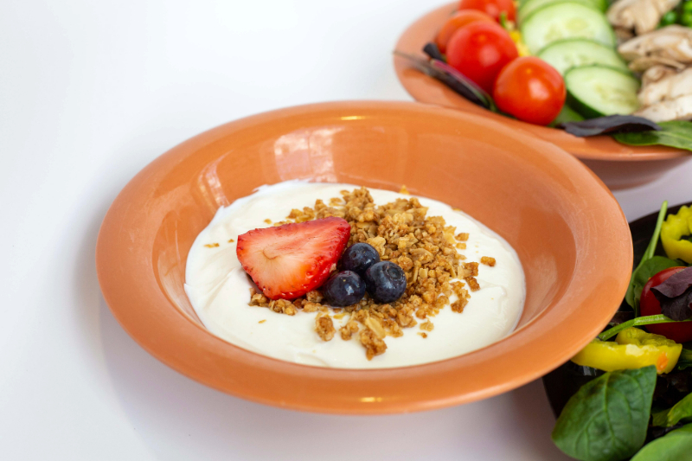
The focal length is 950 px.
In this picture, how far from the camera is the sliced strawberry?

It's roughly 31.9 cm from the lens.

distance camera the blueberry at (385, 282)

Roughly 31.2 cm from the viewpoint.

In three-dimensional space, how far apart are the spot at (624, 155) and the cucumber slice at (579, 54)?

roughly 10.1 cm

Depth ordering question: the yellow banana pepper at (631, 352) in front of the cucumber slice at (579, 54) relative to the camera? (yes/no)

Yes

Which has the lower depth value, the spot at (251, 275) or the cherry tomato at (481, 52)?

The spot at (251, 275), it seems.

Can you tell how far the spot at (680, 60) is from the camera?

The spot at (680, 60) sits about 44.2 cm away.

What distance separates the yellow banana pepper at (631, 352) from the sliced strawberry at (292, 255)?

My estimate is 11.5 cm.

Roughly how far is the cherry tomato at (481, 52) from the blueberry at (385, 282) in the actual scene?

Straight line: 18.4 cm.

